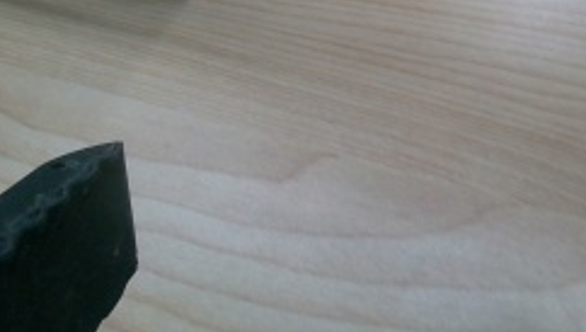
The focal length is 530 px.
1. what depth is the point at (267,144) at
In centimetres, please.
16.2 cm
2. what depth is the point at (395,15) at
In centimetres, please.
17.9 cm
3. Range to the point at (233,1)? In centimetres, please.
19.2 cm
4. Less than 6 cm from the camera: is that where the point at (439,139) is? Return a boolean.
false
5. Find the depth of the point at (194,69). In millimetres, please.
180 mm
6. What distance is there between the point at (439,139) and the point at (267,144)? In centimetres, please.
5.2 cm
